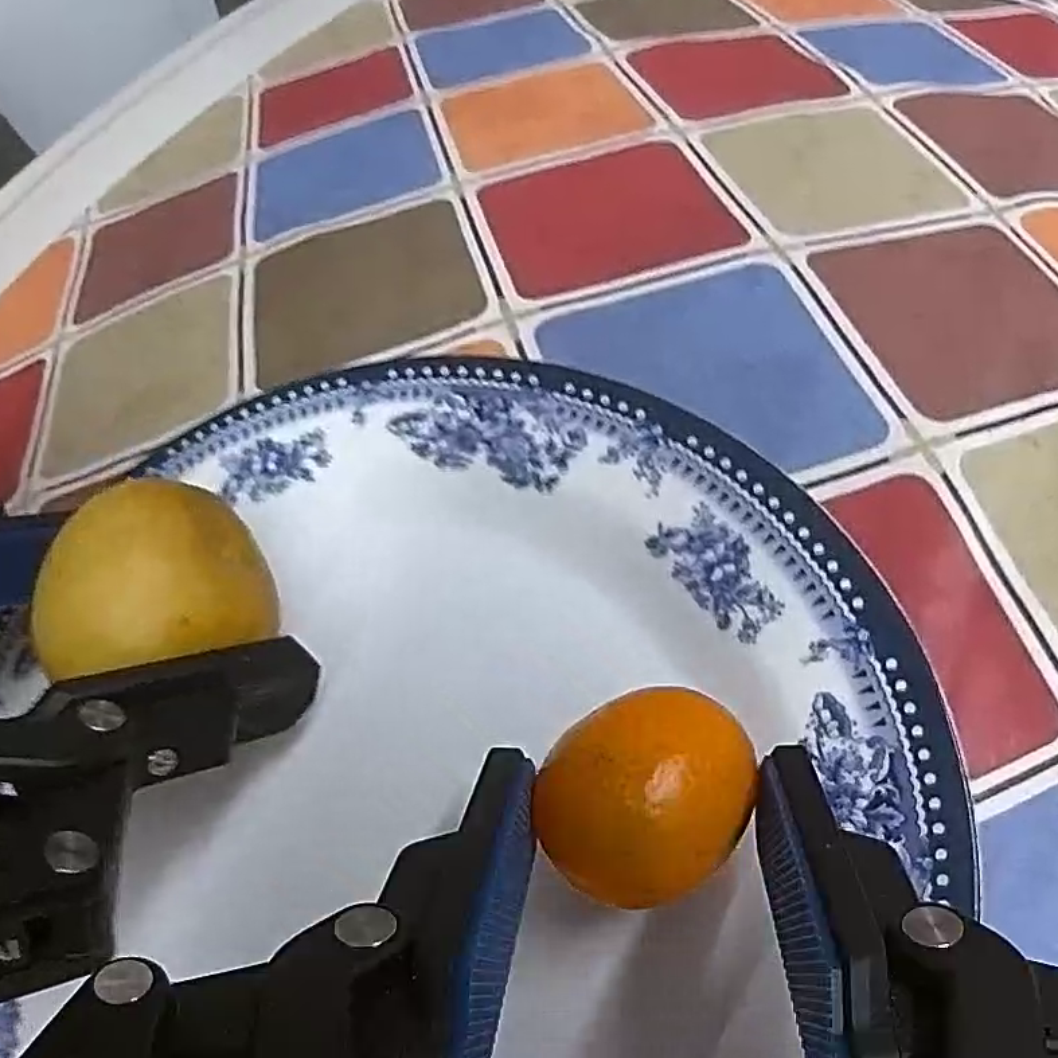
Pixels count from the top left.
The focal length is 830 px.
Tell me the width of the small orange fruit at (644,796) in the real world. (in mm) Around 34 mm, I'd say.
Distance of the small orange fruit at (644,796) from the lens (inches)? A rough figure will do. 4 in, roughly.
